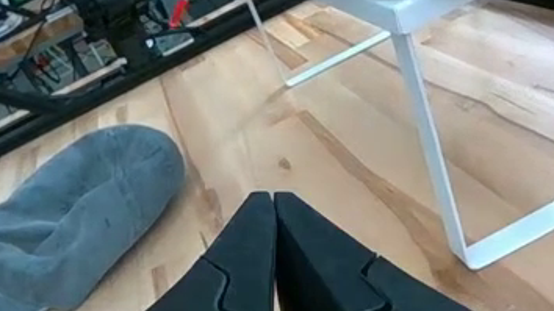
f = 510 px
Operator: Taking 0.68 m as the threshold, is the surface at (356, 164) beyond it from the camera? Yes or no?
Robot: no
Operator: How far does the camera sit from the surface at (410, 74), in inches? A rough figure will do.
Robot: 9
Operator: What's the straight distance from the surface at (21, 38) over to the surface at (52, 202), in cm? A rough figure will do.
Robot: 146
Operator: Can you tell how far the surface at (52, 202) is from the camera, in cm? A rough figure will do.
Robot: 43
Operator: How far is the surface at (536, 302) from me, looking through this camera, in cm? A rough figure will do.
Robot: 25
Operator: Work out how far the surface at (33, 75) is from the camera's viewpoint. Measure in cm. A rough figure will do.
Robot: 171
